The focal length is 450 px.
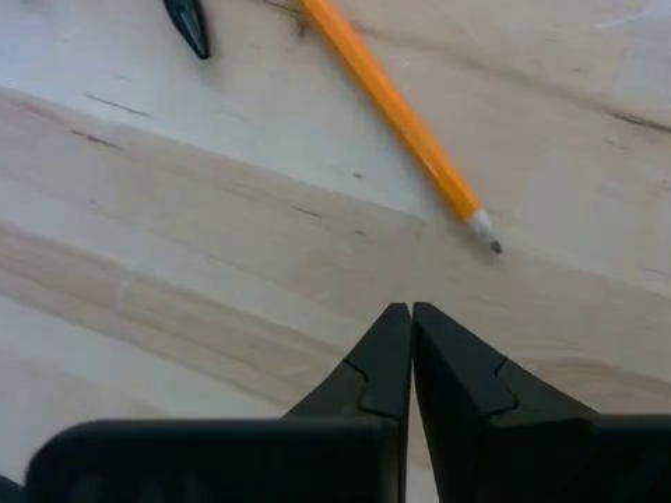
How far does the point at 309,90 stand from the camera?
131mm

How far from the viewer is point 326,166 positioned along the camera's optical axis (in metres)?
0.13

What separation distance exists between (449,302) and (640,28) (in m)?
0.08

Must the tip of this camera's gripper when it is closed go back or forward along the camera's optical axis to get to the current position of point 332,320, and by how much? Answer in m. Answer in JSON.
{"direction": "forward", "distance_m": 0.031}

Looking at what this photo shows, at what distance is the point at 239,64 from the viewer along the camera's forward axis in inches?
5.34

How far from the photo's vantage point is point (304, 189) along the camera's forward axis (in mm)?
135

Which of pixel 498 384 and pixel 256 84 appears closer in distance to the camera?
pixel 498 384

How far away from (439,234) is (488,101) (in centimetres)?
3.8

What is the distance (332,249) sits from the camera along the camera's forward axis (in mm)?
135

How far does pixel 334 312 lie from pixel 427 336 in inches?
2.14

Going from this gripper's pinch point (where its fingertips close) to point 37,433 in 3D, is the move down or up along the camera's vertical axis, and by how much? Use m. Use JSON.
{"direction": "down", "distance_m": 0.049}

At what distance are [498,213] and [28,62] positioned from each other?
0.513 ft

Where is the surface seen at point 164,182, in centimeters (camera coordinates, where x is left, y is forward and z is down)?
(5.3, 14.8, -2.2)

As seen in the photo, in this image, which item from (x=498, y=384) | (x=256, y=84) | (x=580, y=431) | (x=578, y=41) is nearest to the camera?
(x=580, y=431)

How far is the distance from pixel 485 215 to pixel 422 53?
0.05m

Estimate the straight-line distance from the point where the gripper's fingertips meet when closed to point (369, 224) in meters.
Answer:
0.04

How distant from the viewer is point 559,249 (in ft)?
0.38

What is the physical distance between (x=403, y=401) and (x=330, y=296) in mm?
77

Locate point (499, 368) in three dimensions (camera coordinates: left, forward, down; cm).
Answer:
(-2.6, 7.1, 1.9)

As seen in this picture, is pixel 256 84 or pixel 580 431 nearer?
pixel 580 431

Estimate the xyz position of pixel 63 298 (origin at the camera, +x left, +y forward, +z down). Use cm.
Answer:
(9.4, 16.5, 1.6)

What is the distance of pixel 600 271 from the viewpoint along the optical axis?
4.52 inches

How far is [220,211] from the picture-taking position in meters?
0.14

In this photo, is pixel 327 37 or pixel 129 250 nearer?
pixel 327 37

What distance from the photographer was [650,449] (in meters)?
0.03

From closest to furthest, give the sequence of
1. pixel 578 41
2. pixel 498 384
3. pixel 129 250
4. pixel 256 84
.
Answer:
pixel 498 384
pixel 578 41
pixel 256 84
pixel 129 250

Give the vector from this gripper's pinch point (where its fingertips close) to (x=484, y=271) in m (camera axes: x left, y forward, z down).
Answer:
(-0.021, 0.016, -0.013)
